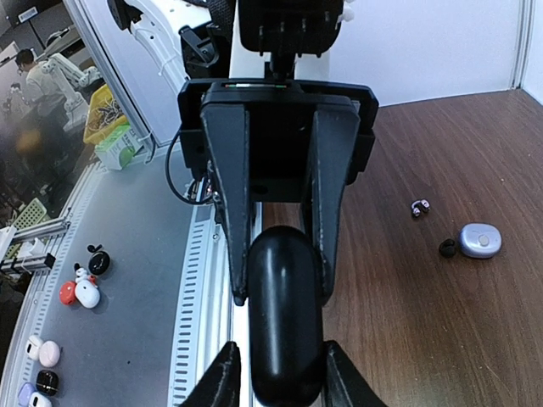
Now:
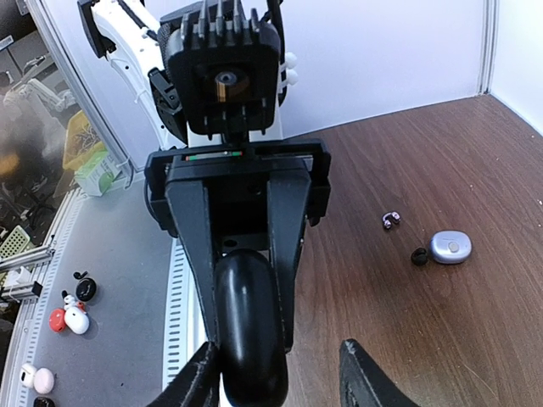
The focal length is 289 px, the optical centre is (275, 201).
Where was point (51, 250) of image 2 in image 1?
[66, 222]
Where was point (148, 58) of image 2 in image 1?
[179, 18]
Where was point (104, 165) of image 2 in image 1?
[126, 139]
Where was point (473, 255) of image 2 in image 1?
[502, 251]
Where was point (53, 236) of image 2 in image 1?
[69, 208]
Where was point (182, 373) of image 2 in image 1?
on the gripper
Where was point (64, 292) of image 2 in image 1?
[77, 265]
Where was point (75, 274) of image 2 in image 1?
[90, 247]
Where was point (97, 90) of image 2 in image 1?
[121, 62]
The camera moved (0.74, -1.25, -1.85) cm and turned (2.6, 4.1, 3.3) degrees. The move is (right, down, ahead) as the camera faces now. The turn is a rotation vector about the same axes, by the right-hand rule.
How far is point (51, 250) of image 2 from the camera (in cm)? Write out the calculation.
Same point in image 1: (66, 222)
Lens distortion: too large to triangulate
Estimated depth ≈ 56.7 cm
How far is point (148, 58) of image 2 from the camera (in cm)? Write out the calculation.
Same point in image 1: (179, 18)
Lens distortion: too large to triangulate
Estimated depth ≈ 24.6 cm
